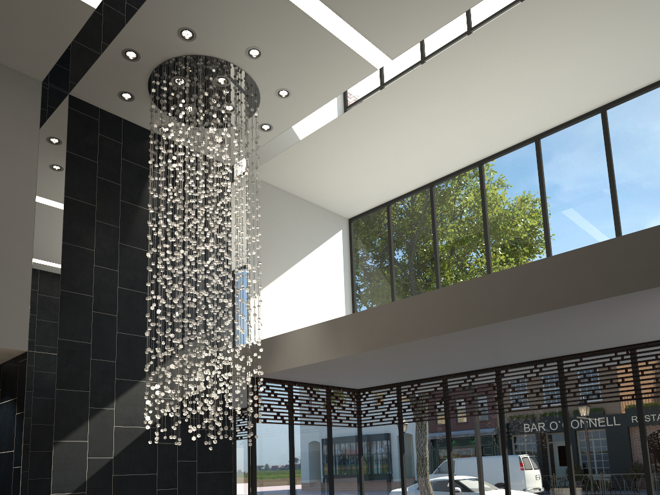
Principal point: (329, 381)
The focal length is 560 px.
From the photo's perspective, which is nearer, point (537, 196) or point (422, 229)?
point (537, 196)

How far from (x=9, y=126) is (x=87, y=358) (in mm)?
2627

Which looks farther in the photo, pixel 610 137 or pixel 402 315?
pixel 610 137

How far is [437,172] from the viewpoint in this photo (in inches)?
338

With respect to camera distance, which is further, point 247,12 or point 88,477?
point 88,477

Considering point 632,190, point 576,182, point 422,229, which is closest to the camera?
point 632,190

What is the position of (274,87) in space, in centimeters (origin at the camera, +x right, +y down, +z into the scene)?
(-65, -346, 657)

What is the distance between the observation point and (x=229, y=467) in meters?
7.49

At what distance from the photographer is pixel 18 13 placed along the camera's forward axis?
17.7 feet

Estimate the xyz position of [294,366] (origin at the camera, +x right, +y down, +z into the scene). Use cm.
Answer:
(-46, -19, 729)

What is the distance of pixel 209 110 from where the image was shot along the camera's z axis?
6.93 meters

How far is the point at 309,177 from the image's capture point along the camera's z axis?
8.61 metres

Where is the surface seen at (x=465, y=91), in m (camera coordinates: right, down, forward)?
(1.65, -3.52, 6.76)

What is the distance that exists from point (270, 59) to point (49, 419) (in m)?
4.59

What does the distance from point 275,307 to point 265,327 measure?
40 cm

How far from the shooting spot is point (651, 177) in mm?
6650

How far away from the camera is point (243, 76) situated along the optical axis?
635 cm

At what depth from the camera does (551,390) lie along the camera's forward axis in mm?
7178

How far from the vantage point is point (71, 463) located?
601 centimetres

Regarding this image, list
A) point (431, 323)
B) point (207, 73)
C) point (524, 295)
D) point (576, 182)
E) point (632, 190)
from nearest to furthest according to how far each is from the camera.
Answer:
1. point (524, 295)
2. point (431, 323)
3. point (207, 73)
4. point (632, 190)
5. point (576, 182)

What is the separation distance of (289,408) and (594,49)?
5.83 m

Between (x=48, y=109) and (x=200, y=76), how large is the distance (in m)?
1.86

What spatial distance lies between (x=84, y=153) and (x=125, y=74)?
3.35ft
